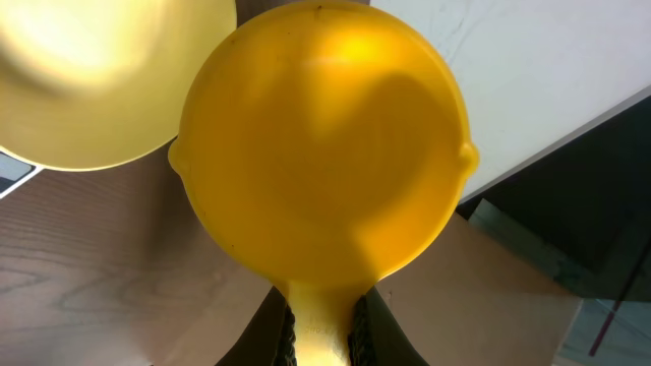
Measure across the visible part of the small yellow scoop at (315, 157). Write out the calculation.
True size: about 7.1 cm
Edges: (240, 262), (409, 27)
Size in pixels = sqrt((409 - 240)^2 + (262 - 27)^2) = 289 px
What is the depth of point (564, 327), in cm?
85.2
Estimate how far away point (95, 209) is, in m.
0.307
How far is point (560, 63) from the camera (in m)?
0.396
